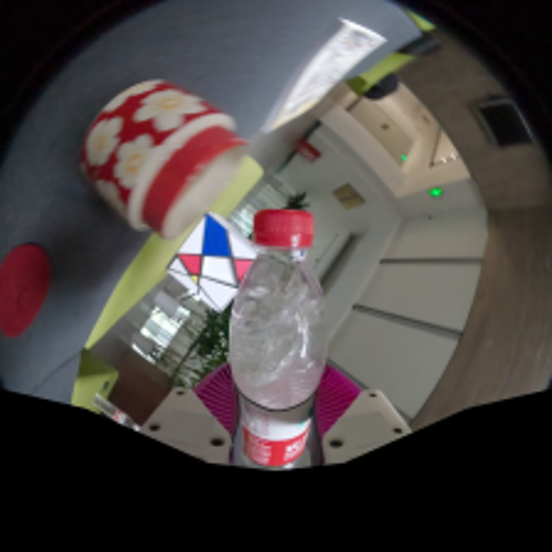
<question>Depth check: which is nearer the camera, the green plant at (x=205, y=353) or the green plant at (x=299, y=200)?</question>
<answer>The green plant at (x=205, y=353) is nearer.</answer>
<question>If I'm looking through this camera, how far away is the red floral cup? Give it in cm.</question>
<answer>It's 7.4 centimeters away.</answer>
